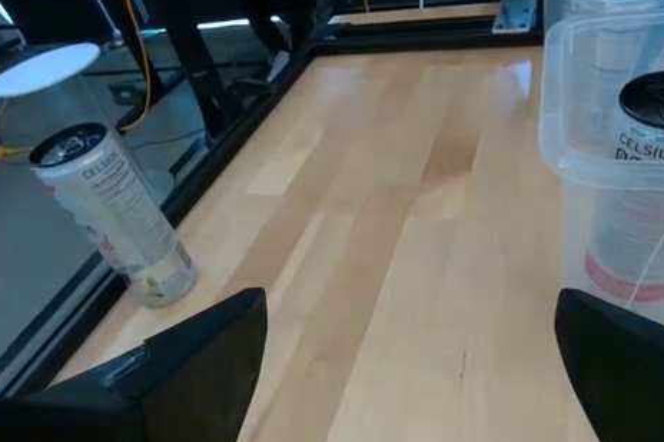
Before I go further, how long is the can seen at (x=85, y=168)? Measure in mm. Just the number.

160

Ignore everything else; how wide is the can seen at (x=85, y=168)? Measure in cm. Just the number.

5.6

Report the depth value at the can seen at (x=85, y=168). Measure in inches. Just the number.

12.3

